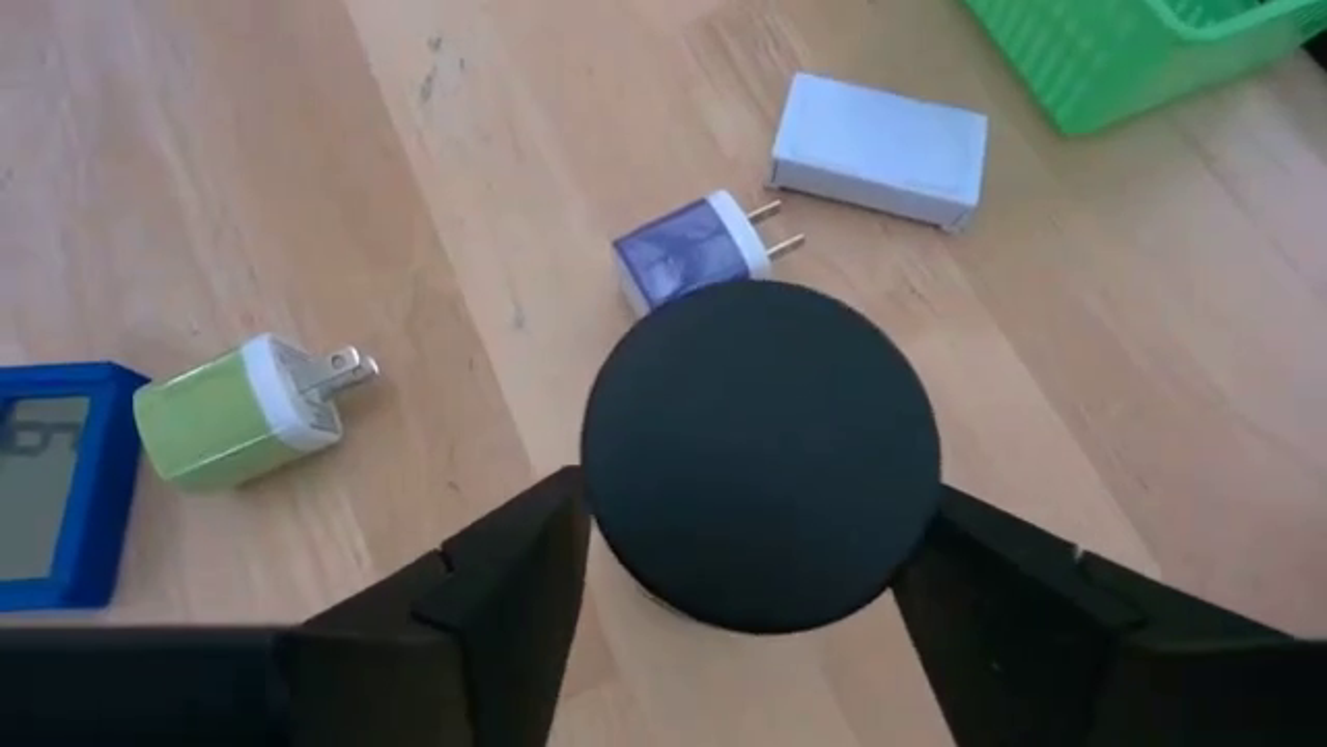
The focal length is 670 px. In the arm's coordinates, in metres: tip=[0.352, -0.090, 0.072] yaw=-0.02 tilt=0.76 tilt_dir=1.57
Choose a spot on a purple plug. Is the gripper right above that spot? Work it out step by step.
Purple plug: pixel (689, 254)
Going straight down, the gripper lands at: (733, 490)
Error right in the image ≈ -0.006 m
Error up in the image ≈ 0.071 m
Image right, in the arm's axes = (cos(yaw), sin(yaw)) = (cos(-0.02), sin(-0.02)) = (1.000, -0.020)
Image up, in the arm's axes = (-sin(yaw), cos(yaw)) = (0.020, 1.000)
Move = error right · image right + error up · image up = -0.006 · (1.000, -0.020) + 0.071 · (0.020, 1.000) = (-0.005, 0.071) m
New position = tip + move = (0.352, -0.090) + (-0.005, 0.071) = (0.347, -0.019) m
Length of the move = √((-0.005)² + 0.071²) = 0.071 m
Lined up (within 0.02 m)? 0.071 ≥ 0.02, so no
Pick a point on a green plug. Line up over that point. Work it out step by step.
Green plug: pixel (231, 407)
Going straight down, the gripper lands at: (733, 490)
Error right in the image ≈ -0.117 m
Error up in the image ≈ 0.029 m
Image right, in the arm's axes = (cos(yaw), sin(yaw)) = (cos(-0.02), sin(-0.02)) = (1.000, -0.020)
Image up, in the arm's axes = (-sin(yaw), cos(yaw)) = (0.020, 1.000)
Move = error right · image right + error up · image up = -0.117 · (1.000, -0.020) + 0.029 · (0.020, 1.000) = (-0.116, 0.031) m
New position = tip + move = (0.352, -0.090) + (-0.116, 0.031) = (0.236, -0.059) m
Length of the move = √((-0.116)² + 0.031²) = 0.120 m
Lined up before moving (within 0.02 m)? 0.120 ≥ 0.02, so no
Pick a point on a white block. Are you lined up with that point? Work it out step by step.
White block: pixel (878, 148)
Going straight down, the gripper lands at: (733, 490)
Error right in the image ≈ 0.051 m
Error up in the image ≈ 0.115 m
Image right, in the arm's axes = (cos(yaw), sin(yaw)) = (cos(-0.02), sin(-0.02)) = (1.000, -0.020)
Image up, in the arm's axes = (-sin(yaw), cos(yaw)) = (0.020, 1.000)
Move = error right · image right + error up · image up = 0.051 · (1.000, -0.020) + 0.115 · (0.020, 1.000) = (0.053, 0.114) m
New position = tip + move = (0.352, -0.090) + (0.053, 0.114) = (0.405, 0.024) m
Length of the move = √(0.053² + 0.114²) = 0.126 m
Lined up (within 0.02 m)? 0.126 ≥ 0.02, so no
